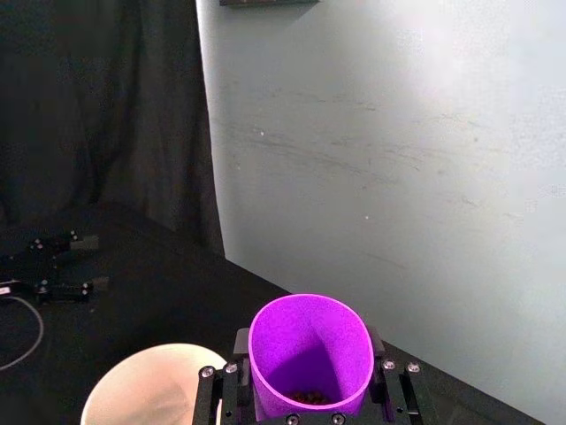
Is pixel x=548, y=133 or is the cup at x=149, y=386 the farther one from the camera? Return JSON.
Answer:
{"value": "pixel x=548, y=133"}
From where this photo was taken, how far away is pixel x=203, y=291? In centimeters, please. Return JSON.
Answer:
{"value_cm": 58.2}
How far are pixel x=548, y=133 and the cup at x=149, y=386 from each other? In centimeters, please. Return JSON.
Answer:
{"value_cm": 65.9}
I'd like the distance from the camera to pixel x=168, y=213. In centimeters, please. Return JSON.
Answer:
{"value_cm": 99.6}
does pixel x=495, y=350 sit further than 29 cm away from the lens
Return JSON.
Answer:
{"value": true}
